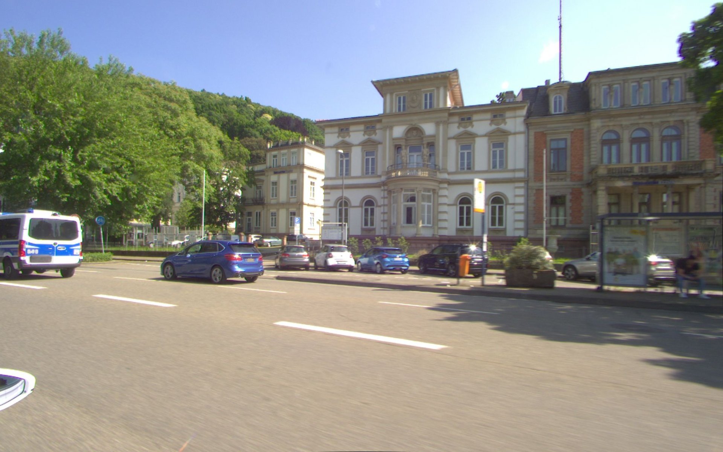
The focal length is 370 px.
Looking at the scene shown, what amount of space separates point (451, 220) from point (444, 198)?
6.34 ft

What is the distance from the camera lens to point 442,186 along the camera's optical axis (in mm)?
29872

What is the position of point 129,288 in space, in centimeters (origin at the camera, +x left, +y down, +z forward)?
(692, 159, 1101)

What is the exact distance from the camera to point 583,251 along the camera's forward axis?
89.0 ft

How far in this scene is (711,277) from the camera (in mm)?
10806

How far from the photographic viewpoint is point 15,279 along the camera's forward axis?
13059 millimetres

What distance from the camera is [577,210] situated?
2743 cm

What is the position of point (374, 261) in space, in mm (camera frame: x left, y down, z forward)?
(-691, 1541, 20524)

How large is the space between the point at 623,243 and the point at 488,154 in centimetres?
1926

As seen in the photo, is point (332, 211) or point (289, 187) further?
point (289, 187)

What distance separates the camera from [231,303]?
857 centimetres

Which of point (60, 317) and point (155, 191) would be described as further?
point (155, 191)

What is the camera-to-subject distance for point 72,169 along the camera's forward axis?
22.9 metres

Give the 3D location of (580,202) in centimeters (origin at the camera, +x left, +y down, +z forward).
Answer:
(-1618, -217, 2739)

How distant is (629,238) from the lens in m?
11.5

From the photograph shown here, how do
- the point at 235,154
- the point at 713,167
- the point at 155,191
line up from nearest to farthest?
the point at 713,167, the point at 155,191, the point at 235,154

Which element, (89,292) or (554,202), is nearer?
(89,292)

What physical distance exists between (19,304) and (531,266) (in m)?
13.8

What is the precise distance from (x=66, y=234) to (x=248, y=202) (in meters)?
46.1

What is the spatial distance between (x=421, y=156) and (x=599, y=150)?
1304 centimetres

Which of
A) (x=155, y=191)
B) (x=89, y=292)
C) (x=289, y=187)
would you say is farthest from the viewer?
(x=289, y=187)

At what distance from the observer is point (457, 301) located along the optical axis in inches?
385

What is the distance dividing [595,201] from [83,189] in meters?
35.4
